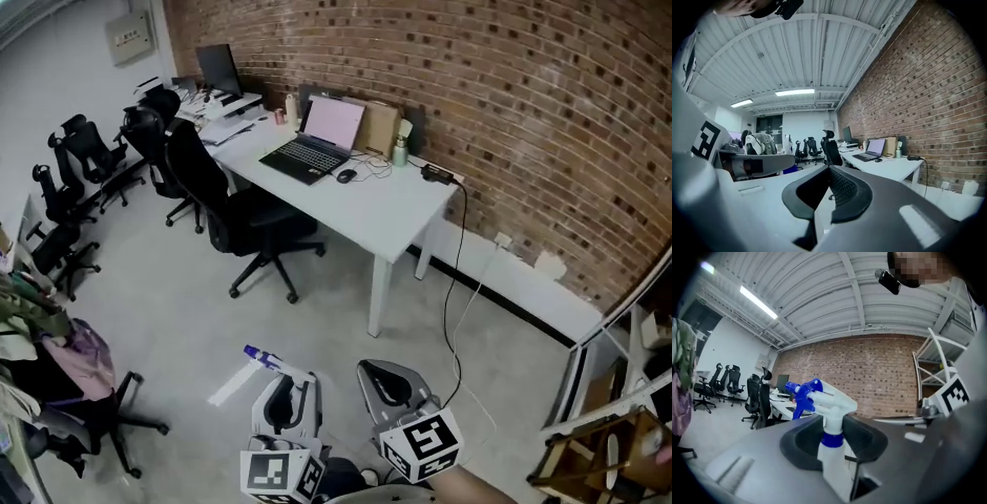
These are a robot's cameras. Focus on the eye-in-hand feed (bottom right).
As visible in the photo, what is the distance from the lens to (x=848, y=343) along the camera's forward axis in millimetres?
1525

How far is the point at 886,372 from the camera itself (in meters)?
1.07

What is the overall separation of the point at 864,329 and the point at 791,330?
1.92 m

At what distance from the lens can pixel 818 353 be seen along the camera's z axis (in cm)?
176.9

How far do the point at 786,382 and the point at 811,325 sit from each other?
64.34 inches

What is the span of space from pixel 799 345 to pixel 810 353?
2.162ft

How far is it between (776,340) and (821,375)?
2512mm

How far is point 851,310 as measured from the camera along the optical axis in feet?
4.08

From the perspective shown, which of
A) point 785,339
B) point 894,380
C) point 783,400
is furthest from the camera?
point 785,339

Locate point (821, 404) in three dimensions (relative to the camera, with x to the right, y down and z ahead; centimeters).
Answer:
(-1.2, 3.8, 10.0)

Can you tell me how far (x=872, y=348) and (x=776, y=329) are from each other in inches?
112.28

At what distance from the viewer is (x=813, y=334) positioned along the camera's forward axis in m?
2.10

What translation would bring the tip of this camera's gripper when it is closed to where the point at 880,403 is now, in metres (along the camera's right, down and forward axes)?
(0.760, 0.344, 0.869)

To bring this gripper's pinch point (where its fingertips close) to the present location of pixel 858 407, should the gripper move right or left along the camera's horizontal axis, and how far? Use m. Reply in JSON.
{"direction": "right", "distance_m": 0.442}

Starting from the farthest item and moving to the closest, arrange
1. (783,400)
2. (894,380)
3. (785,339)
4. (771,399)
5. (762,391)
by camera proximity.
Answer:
(785,339) → (783,400) → (771,399) → (894,380) → (762,391)

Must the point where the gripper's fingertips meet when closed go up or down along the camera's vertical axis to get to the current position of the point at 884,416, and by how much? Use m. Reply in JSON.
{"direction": "down", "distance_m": 0.529}

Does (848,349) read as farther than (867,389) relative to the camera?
Yes

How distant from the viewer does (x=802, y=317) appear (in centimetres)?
151.8

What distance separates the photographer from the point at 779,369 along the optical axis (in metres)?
2.31

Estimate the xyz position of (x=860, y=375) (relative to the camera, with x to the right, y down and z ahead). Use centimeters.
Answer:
(52.9, -5.4, 123.4)

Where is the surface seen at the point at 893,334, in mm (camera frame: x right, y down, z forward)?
(1374, -944, 1178)

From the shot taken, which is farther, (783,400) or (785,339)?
(785,339)

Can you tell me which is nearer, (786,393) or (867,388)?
(867,388)

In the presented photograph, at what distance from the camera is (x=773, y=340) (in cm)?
227.0

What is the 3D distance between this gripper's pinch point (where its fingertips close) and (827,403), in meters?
0.03

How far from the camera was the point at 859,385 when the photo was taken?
118.9cm

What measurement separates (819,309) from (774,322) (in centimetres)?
146.0
